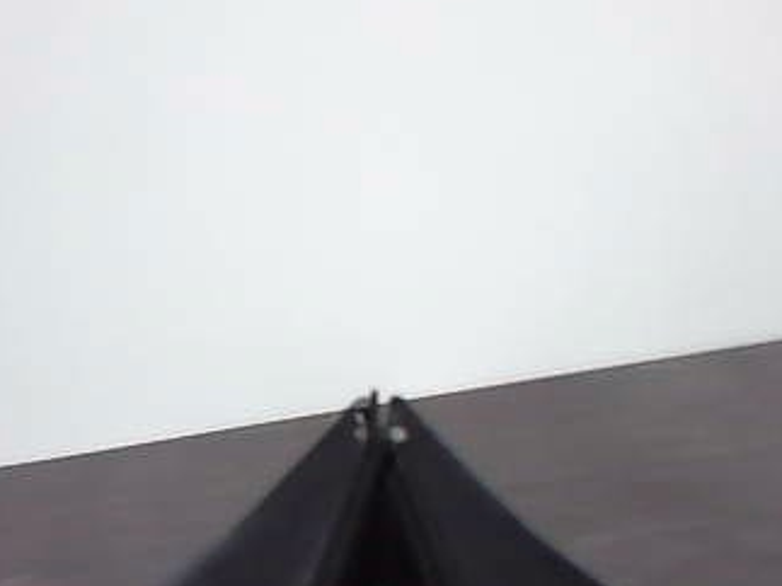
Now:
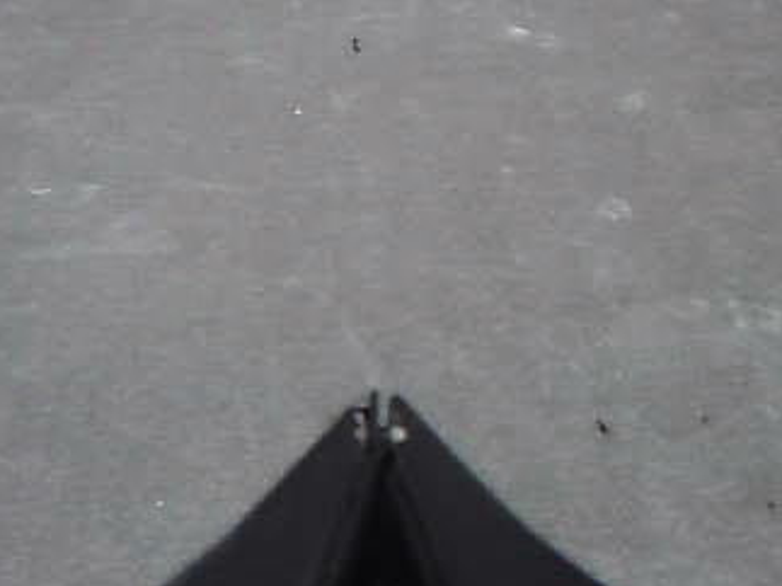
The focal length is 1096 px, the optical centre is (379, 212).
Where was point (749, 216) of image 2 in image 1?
out of view
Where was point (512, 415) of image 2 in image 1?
out of view
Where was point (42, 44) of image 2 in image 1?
out of view
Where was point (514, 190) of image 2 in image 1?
out of view
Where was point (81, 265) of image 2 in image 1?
out of view
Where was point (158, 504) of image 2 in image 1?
out of view
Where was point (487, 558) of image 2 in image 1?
on the gripper
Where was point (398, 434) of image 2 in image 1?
on the gripper
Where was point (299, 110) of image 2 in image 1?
out of view
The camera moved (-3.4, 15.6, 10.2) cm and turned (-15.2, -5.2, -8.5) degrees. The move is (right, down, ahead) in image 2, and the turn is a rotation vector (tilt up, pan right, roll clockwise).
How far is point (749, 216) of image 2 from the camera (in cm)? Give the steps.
Match in image 1: out of view, so can't triangulate
Estimated depth ≈ 37.8 cm
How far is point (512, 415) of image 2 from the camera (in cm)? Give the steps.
Match in image 1: out of view, so can't triangulate
Estimated depth ≈ 29.7 cm
